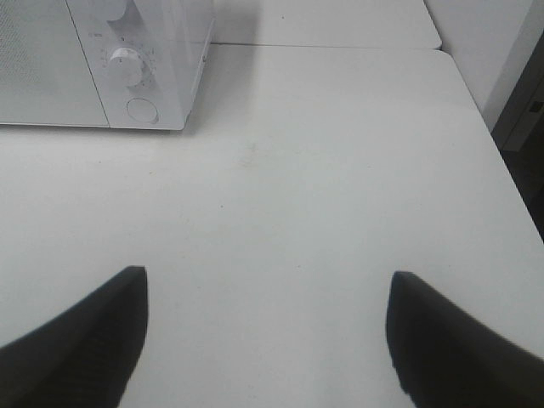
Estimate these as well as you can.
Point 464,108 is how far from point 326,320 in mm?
about 372mm
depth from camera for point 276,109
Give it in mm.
about 580mm
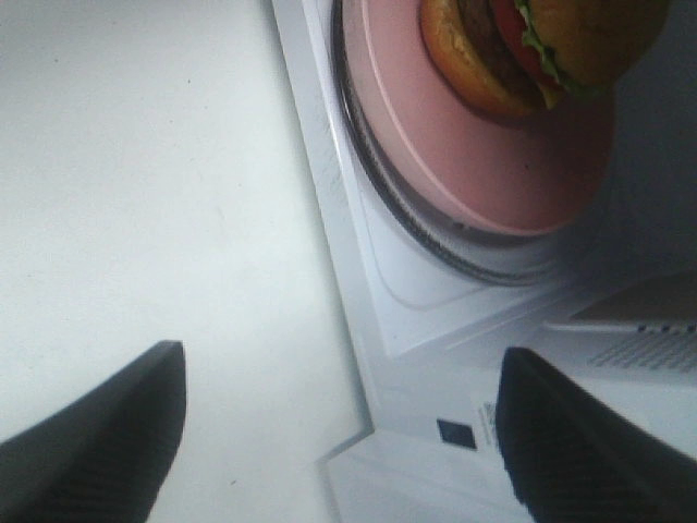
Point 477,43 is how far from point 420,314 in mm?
about 137mm
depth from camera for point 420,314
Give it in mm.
about 278mm
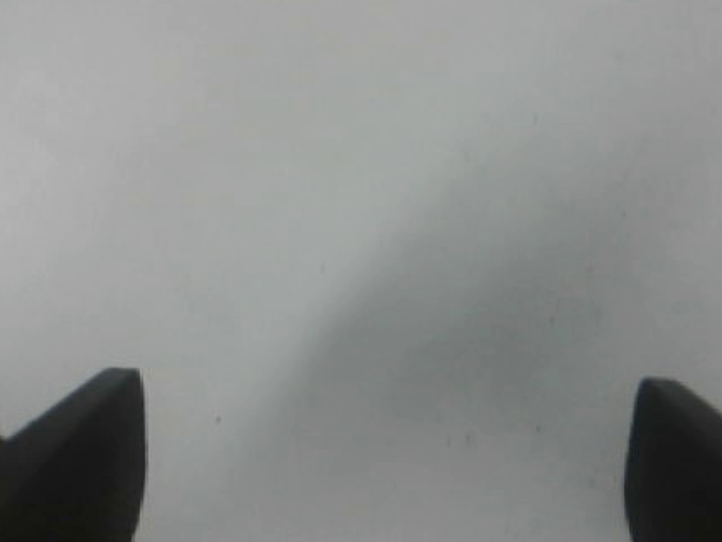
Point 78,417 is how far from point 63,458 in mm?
about 9mm
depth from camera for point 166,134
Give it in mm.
about 269mm
